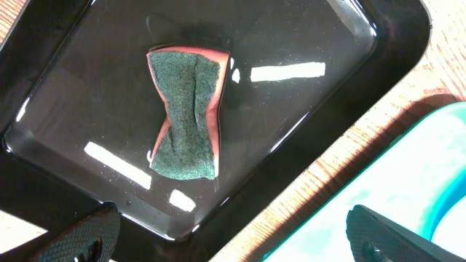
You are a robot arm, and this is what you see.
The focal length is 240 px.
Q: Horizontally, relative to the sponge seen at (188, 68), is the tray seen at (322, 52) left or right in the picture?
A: Right
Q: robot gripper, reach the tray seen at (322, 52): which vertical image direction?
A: Up
